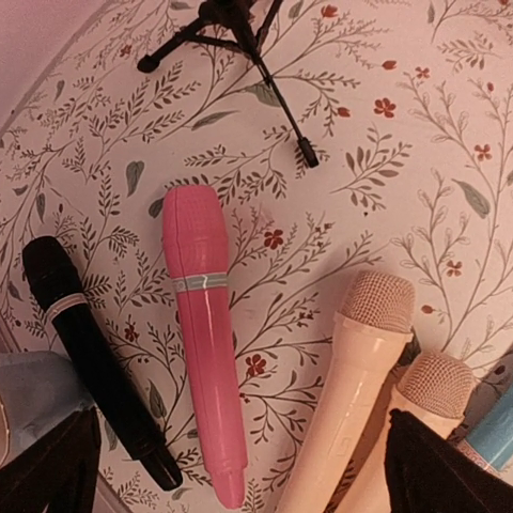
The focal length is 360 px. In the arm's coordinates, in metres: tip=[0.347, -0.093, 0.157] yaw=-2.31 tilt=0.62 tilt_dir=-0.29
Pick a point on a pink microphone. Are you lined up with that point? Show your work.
Pink microphone: pixel (196, 239)
Spot straight below the gripper: (308, 351)
Offset right in the picture ≈ -0.066 m
Offset up in the picture ≈ 0.074 m
Picture right, in the arm's axes = (cos(yaw), sin(yaw)) = (cos(-2.31), sin(-2.31)) = (-0.674, -0.739)
Picture up, in the arm's axes = (-sin(yaw), cos(yaw)) = (0.739, -0.674)
Move = offset right * picture right + offset up * picture up = -0.066 * (-0.674, -0.739) + 0.074 * (0.739, -0.674) = (0.099, -0.001) m
Target = tip + move = (0.347, -0.093) + (0.099, -0.001) = (0.446, -0.094) m
Length of the move = sqrt(0.099^2 + (-0.001)^2) = 0.099 m
Lined up (within 0.02 m)? 0.099 >= 0.02, so no
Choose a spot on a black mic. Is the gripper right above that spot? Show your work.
Black mic: pixel (53, 278)
Spot straight below the gripper: (308, 351)
Offset right in the picture ≈ -0.197 m
Offset up in the picture ≈ 0.050 m
Picture right, in the arm's axes = (cos(yaw), sin(yaw)) = (cos(-2.31), sin(-2.31)) = (-0.674, -0.739)
Picture up, in the arm's axes = (-sin(yaw), cos(yaw)) = (0.739, -0.674)
Move = offset right * picture right + offset up * picture up = -0.197 * (-0.674, -0.739) + 0.050 * (0.739, -0.674) = (0.170, 0.112) m
Target = tip + move = (0.347, -0.093) + (0.170, 0.112) = (0.517, 0.019) m
Length of the move = sqrt(0.170^2 + 0.112^2) = 0.204 m
Lined up (within 0.02 m)? 0.204 >= 0.02, so no
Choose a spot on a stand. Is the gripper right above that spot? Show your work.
Stand: pixel (227, 13)
Spot straight below the gripper: (308, 351)
Offset right in the picture ≈ -0.034 m
Offset up in the picture ≈ 0.218 m
Picture right, in the arm's axes = (cos(yaw), sin(yaw)) = (cos(-2.31), sin(-2.31)) = (-0.674, -0.739)
Picture up, in the arm's axes = (-sin(yaw), cos(yaw)) = (0.739, -0.674)
Move = offset right * picture right + offset up * picture up = -0.034 * (-0.674, -0.739) + 0.218 * (0.739, -0.674) = (0.184, -0.122) m
Target = tip + move = (0.347, -0.093) + (0.184, -0.122) = (0.531, -0.215) m
Length of the move = sqrt(0.184^2 + (-0.122)^2) = 0.221 m
Lined up (within 0.02 m)? 0.221 >= 0.02, so no
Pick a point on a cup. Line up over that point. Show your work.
Cup: pixel (9, 398)
Spot straight below the gripper: (308, 351)
Offset right in the picture ≈ -0.174 m
Offset up in the picture ≈ -0.032 m
Picture right, in the arm's axes = (cos(yaw), sin(yaw)) = (cos(-2.31), sin(-2.31)) = (-0.674, -0.739)
Picture up, in the arm's axes = (-sin(yaw), cos(yaw)) = (0.739, -0.674)
Move = offset right * picture right + offset up * picture up = -0.174 * (-0.674, -0.739) + (-0.032) * (0.739, -0.674) = (0.094, 0.150) m
Target = tip + move = (0.347, -0.093) + (0.094, 0.150) = (0.441, 0.057) m
Length of the move = sqrt(0.094^2 + 0.150^2) = 0.177 m
Lined up to begin with (within 0.02 m)? 0.177 >= 0.02, so no
